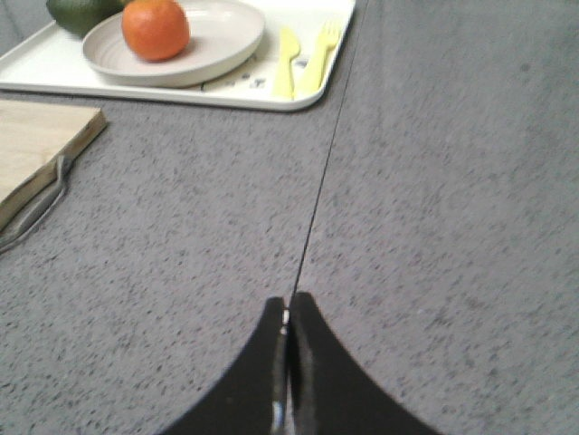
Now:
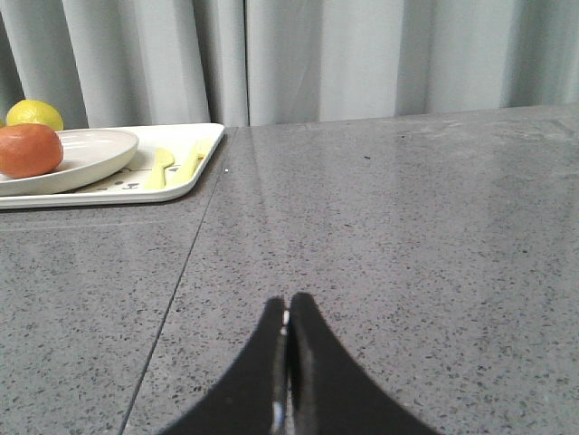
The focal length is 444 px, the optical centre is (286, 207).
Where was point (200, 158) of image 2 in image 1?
[329, 49]
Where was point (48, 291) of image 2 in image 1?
[193, 213]
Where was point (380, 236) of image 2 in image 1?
[529, 199]
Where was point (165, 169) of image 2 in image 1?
[291, 61]
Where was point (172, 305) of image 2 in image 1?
[306, 254]
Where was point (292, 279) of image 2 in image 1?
[426, 244]
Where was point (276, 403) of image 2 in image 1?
on the gripper
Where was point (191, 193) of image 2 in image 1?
[319, 102]
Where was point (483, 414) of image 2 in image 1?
out of view
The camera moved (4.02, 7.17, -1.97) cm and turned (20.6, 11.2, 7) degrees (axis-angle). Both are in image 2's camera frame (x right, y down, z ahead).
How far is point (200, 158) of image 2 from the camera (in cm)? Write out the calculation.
In image 1: (329, 49)
Lens distortion: small
Corrected for the turn = (329, 49) rotated by (-20.6, -11.2, -7) degrees = (232, 216)
Shift in y = 216 - 158 = 58 px
Pixels from centre = 216 - 207 = 9 px
Depth = (focal length × move down - pixels from centre × move ahead) / shift = (444 × 7.17 - 9 × (-1.97)) / 58 = (3183.48 - (-17.73)) / 58 = 3201.21 / 58 = 55.2 cm
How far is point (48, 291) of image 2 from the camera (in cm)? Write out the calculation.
In image 1: (193, 213)
Lens distortion: small
Corrected for the turn = (193, 213) rotated by (-20.6, -11.2, -7) degrees = (97, 407)
Shift in y = 407 - 291 = 116 px
Pixels from centre = 407 - 207 = 200 px
Depth = (focal length × move down - pixels from centre × move ahead) / shift = (444 × 7.17 - 200 × (-1.97)) / 116 = (3183.48 - (-394)) / 116 = 3577.48 / 116 = 30.8 cm
